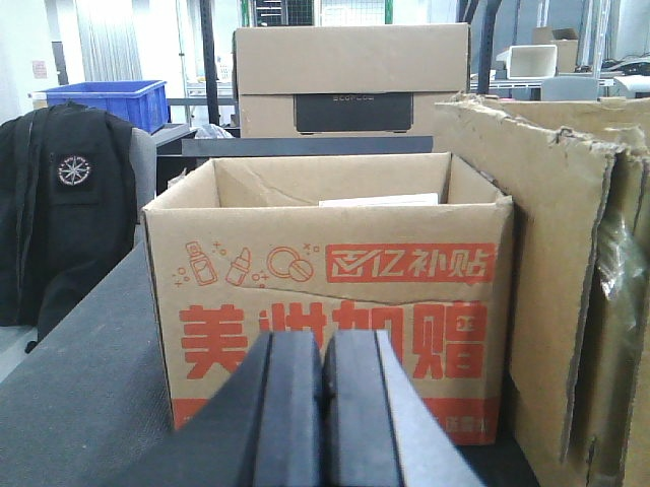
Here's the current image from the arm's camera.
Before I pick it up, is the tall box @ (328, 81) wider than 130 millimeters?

Yes

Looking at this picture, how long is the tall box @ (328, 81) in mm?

About 487 millimeters

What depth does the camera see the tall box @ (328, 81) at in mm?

About 1029 millimeters

